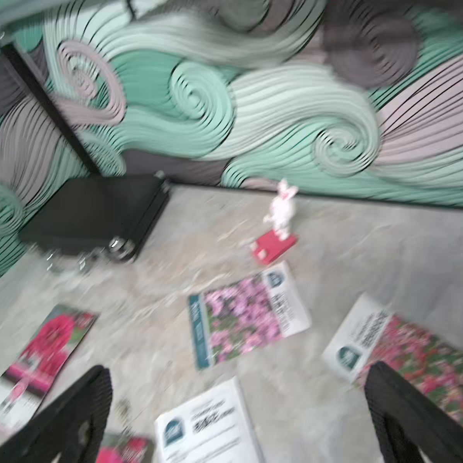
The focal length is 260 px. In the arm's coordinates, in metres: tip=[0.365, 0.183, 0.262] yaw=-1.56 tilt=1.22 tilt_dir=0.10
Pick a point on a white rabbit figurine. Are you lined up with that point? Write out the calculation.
White rabbit figurine: pixel (281, 206)
Spot straight below the gripper: (287, 452)
Offset right in the picture: about 0.033 m (as if seen from straight overhead; perspective puts the point's pixel left of the landing spot)
Offset up in the picture: about 0.290 m
Picture right, in the arm's axes = (cos(yaw), sin(yaw)) = (cos(-1.56), sin(-1.56)) = (0.011, -1.000)
Picture up, in the arm's axes = (-sin(yaw), cos(yaw)) = (1.000, 0.011)
Move = offset right * picture right + offset up * picture up = 0.033 * (0.011, -1.000) + 0.290 * (1.000, 0.011) = (0.290, -0.030) m
Goal = tip + move = (0.365, 0.183) + (0.290, -0.030) = (0.655, 0.153) m
Distance to move = sqrt(0.290^2 + (-0.030)^2) = 0.292 m
Lined up (within 0.02 m)? 0.292 >= 0.02, so no
